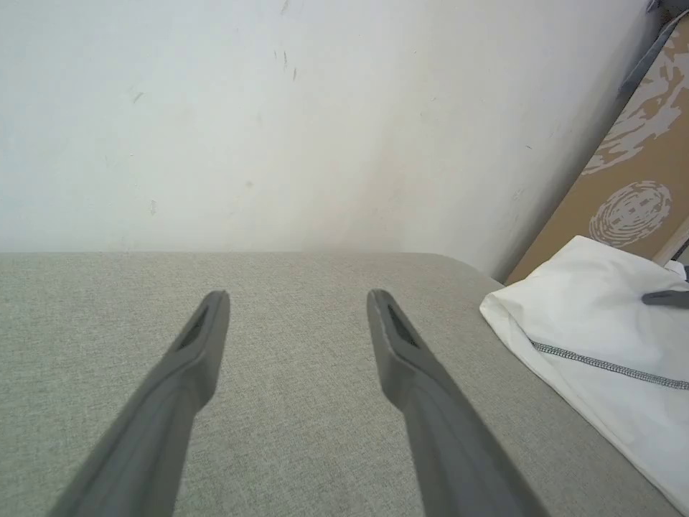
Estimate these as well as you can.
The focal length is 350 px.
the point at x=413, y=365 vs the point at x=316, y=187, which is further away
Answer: the point at x=316, y=187
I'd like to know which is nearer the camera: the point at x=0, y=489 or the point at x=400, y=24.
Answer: the point at x=0, y=489
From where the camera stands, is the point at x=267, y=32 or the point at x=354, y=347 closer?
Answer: the point at x=354, y=347
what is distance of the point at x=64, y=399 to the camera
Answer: around 165mm
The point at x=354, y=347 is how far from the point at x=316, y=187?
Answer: around 329mm
